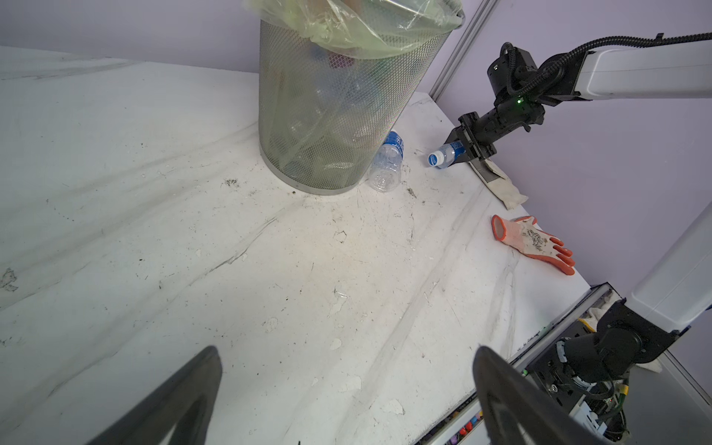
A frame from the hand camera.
1. Looking at the image, is the bin @ (335, 115) situated on the gripper's left or right?
Left
2. Measure how far the bin @ (335, 115) sits above or below the gripper's centerline in the wrist view.
Up: 2.1 inches
3. how far ahead along the gripper direction is the bin @ (335, 115)
11.3 inches
